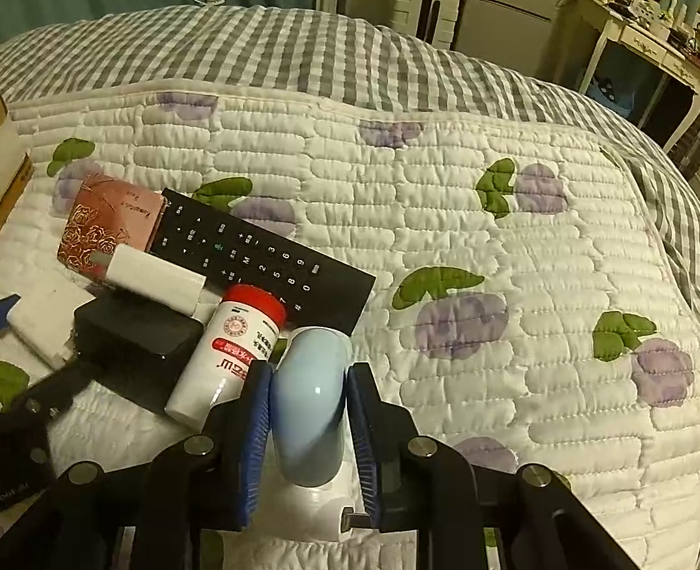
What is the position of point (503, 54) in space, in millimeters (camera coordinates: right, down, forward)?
(697, -982, 1361)

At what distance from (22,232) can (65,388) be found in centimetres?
14.9

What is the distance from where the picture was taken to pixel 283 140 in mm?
231

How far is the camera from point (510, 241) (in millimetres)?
223

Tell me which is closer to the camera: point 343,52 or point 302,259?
point 302,259

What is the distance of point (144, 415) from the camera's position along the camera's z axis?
16.6cm

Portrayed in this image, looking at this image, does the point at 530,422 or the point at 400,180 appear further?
the point at 400,180

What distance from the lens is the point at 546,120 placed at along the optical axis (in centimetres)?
31.0

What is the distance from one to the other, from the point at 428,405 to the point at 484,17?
1639 mm

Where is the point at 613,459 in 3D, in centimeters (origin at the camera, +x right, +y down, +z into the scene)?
(11.7, 7.5, 12.6)

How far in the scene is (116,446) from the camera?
151mm

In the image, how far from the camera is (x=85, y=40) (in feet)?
0.95

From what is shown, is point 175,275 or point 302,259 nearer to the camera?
point 175,275

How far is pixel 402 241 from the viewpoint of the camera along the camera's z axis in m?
0.24

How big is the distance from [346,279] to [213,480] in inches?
5.83

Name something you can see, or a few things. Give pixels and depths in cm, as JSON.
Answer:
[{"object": "bed", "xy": [435, 229], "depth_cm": 23.9}]

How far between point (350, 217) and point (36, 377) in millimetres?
216

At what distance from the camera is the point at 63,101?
0.23 m
